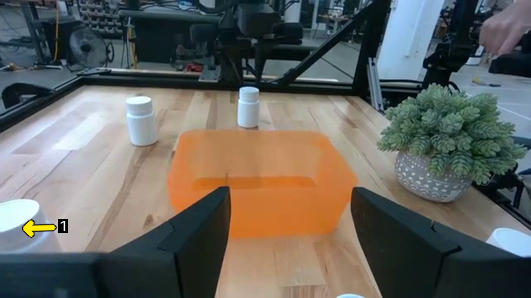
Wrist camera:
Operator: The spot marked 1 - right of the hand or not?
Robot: no
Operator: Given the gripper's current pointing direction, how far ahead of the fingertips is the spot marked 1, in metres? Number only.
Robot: 0.066
